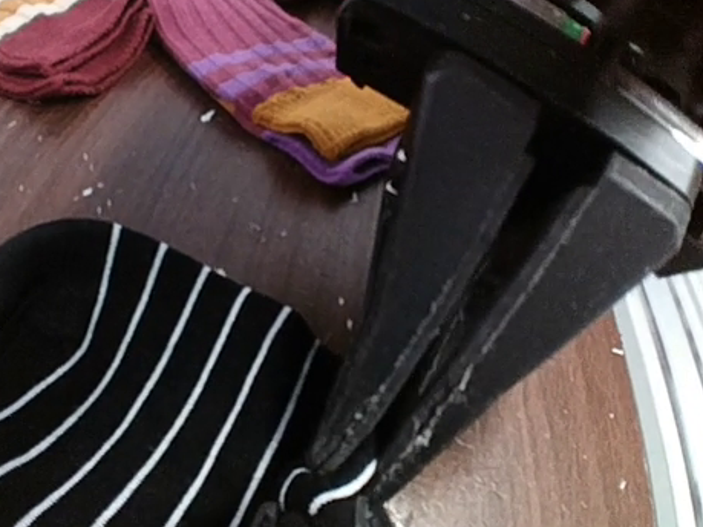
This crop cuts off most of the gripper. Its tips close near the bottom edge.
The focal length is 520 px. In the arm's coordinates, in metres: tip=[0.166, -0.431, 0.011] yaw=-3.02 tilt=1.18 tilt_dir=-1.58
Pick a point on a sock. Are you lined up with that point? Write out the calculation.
Sock: pixel (115, 400)
Going straight down, the gripper lands at: (319, 524)
Error right in the image ≈ -0.045 m
Error up in the image ≈ 0.024 m
Image right, in the arm's axes = (cos(yaw), sin(yaw)) = (cos(-3.02), sin(-3.02)) = (-0.993, -0.121)
Image up, in the arm's axes = (-sin(yaw), cos(yaw)) = (0.121, -0.993)
Move = error right * image right + error up * image up = -0.045 * (-0.993, -0.121) + 0.024 * (0.121, -0.993) = (0.048, -0.018) m
New position = tip + move = (0.166, -0.431) + (0.048, -0.018) = (0.214, -0.449) m
Distance to move = sqrt(0.048^2 + (-0.018)^2) = 0.051 m
Lined up (within 0.02 m)? 0.051 >= 0.02, so no
